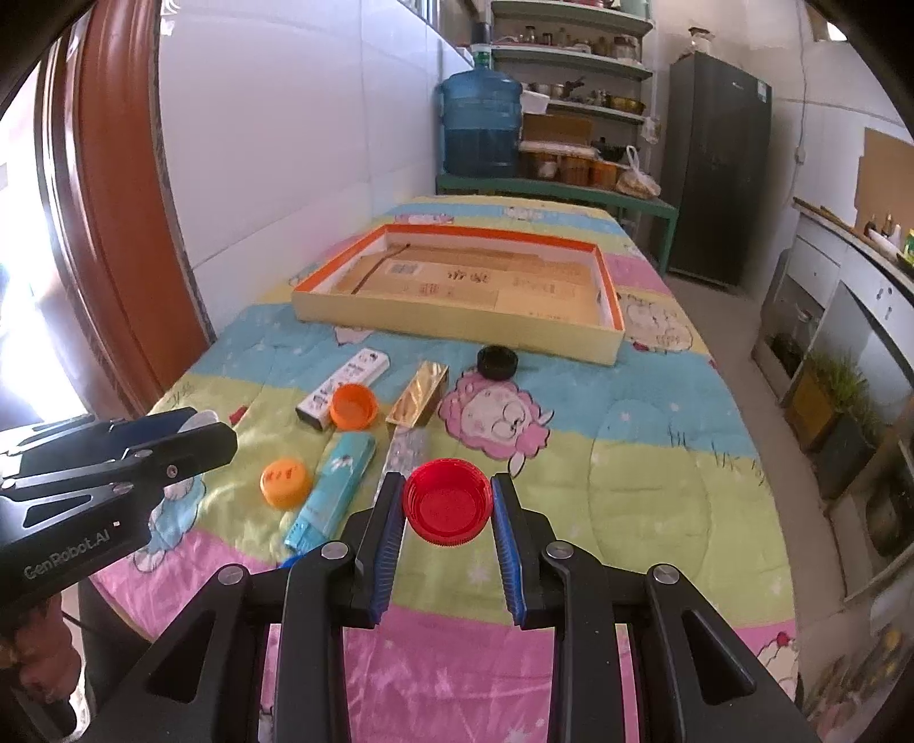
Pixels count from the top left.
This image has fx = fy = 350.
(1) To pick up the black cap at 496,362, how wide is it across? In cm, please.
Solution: 3.0 cm
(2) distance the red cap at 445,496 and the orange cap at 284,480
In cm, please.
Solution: 11.1 cm
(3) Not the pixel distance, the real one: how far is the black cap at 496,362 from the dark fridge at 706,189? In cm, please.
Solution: 213.1 cm
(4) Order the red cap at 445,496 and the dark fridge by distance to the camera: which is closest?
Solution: the red cap
